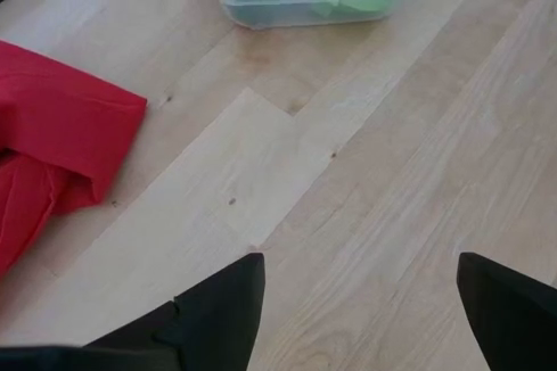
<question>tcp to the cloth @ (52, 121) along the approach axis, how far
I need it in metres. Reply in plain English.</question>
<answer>The along-axis distance from the fingertips to the cloth @ (52, 121) works out to 0.142 metres.</answer>
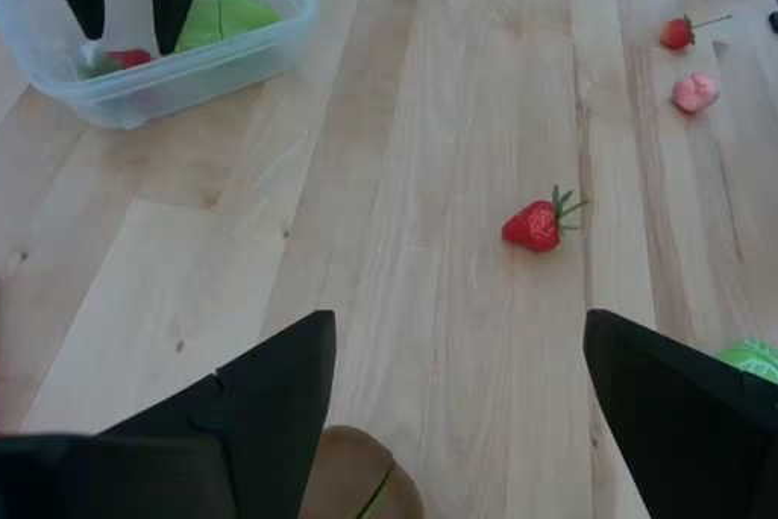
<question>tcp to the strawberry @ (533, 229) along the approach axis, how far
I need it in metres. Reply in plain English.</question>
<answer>The along-axis distance from the fingertips to the strawberry @ (533, 229) works out to 0.189 metres.</answer>
